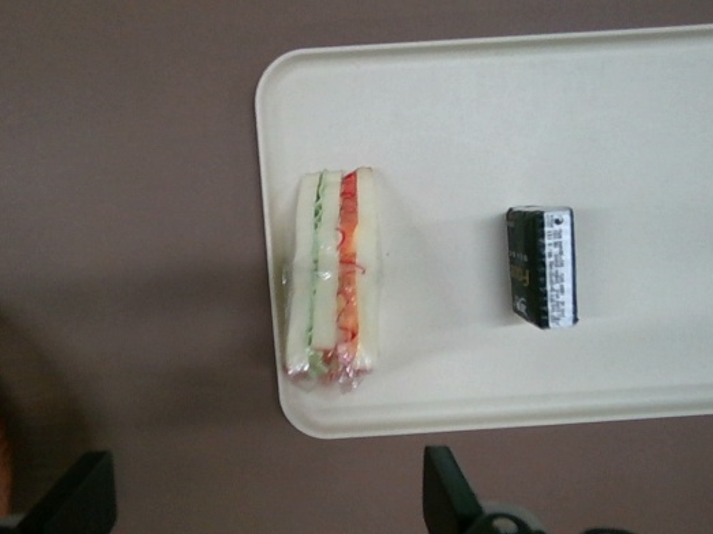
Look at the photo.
**Question:** How far does pixel x=558, y=176 sit from the sandwich located at x=333, y=282? (Unit: cm)
**Answer:** 18.1

**Question:** Check if the sandwich located at x=333, y=282 is closer to camera than pixel x=558, y=176.
**Answer:** yes

**Question:** Pixel x=220, y=350 — depth? (Unit: cm)
**Answer:** 37.9

